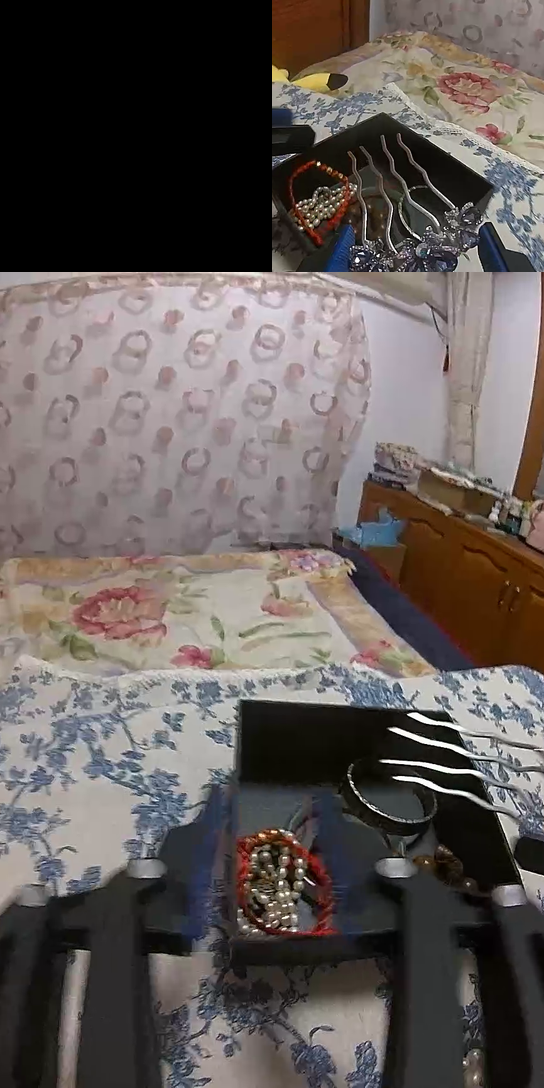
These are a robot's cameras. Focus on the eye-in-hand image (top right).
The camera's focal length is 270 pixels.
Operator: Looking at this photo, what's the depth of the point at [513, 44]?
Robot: Roughly 179 centimetres.
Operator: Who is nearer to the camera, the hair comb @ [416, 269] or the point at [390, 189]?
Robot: The hair comb @ [416, 269] is nearer.
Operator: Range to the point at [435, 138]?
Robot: Maybe 32 centimetres.
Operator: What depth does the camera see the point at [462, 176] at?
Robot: Estimated at 20 centimetres.
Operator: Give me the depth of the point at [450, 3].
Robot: Estimated at 184 centimetres.
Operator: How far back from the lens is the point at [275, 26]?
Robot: It's roughly 86 centimetres from the lens.
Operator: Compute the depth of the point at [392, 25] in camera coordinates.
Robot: 217 centimetres.
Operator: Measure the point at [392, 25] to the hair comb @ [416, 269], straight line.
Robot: Looks like 230 centimetres.
